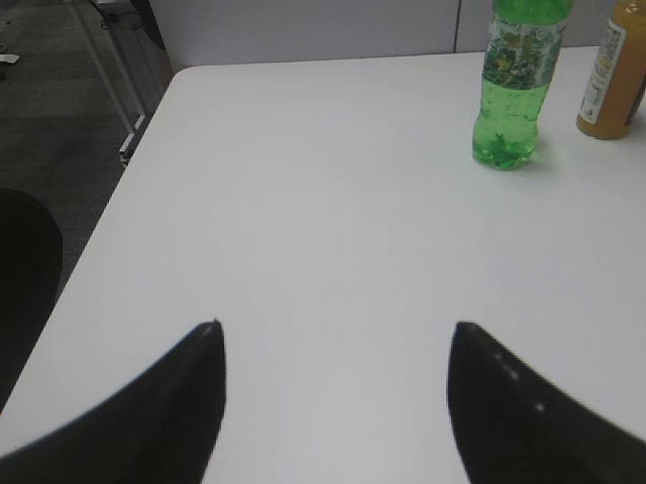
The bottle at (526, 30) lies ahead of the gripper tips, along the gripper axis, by 29.4 cm.
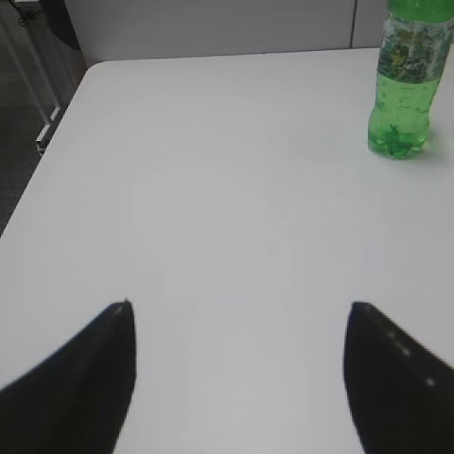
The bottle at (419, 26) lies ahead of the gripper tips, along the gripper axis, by 29.3 cm.
